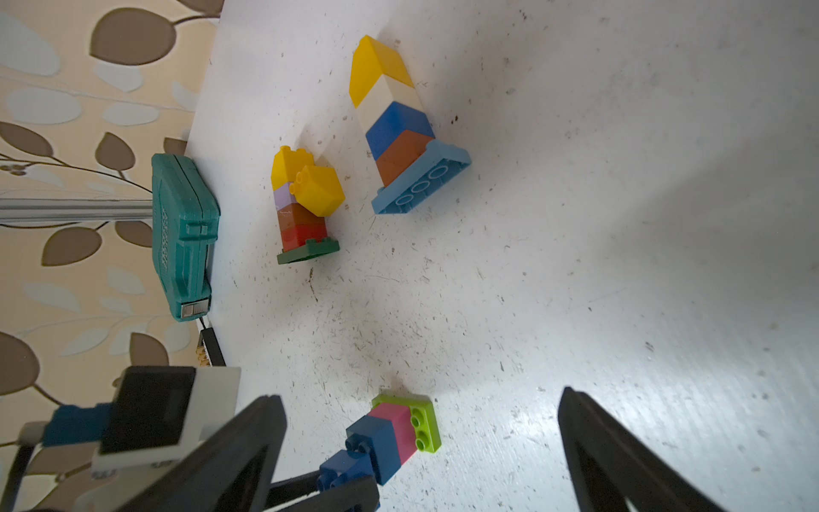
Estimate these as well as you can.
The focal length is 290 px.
If this image were a map with north pointing down, which of the yellow brick located at (376, 61) or the pink brick located at (388, 411) would lie further north? The pink brick
Rejecting the object shown lower in the frame, which of the pink brick located at (388, 411) or the yellow brick located at (376, 61) would be chosen? The yellow brick
